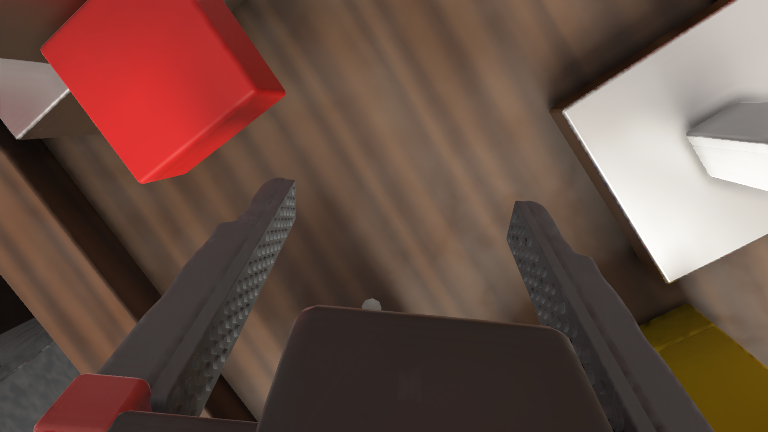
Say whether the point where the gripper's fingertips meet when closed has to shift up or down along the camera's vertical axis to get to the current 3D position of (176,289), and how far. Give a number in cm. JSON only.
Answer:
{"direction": "down", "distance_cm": 1.9}

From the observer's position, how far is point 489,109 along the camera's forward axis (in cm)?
23.6

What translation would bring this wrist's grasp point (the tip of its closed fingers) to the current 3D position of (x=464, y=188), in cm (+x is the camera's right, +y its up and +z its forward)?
(3.8, 1.3, 8.0)

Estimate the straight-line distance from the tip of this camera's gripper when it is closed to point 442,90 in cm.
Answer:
9.8

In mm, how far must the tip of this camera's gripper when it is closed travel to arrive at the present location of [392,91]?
98

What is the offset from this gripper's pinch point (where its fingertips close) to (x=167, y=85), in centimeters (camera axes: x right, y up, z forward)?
(-8.3, 4.3, -1.3)

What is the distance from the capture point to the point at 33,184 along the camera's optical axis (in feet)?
0.847

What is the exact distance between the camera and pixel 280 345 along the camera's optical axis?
0.290 meters

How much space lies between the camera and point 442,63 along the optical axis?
0.235m

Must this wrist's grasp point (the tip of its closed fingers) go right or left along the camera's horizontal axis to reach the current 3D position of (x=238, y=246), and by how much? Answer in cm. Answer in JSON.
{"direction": "left", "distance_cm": 4.6}

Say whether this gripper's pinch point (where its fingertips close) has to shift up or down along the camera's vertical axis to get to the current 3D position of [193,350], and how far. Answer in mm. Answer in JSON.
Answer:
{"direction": "down", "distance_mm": 28}

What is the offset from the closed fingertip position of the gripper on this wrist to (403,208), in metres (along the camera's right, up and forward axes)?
(0.004, 0.002, 0.088)

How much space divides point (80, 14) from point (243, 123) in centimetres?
6.4

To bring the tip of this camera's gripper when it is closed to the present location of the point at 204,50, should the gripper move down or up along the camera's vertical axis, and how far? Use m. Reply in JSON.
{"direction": "up", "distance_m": 0.054}

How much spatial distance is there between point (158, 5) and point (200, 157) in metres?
0.058

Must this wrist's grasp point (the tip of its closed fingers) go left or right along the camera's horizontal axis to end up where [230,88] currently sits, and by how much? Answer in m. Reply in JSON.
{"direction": "left", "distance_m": 0.060}

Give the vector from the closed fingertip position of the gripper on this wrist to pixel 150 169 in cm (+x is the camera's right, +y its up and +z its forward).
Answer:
(-9.3, 1.5, -0.4)

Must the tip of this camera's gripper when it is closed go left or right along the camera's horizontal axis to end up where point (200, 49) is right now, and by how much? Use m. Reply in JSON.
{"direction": "left", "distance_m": 0.069}

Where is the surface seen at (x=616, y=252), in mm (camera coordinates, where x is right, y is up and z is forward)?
(127, -20, 243)

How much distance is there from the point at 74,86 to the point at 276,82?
7.1 centimetres
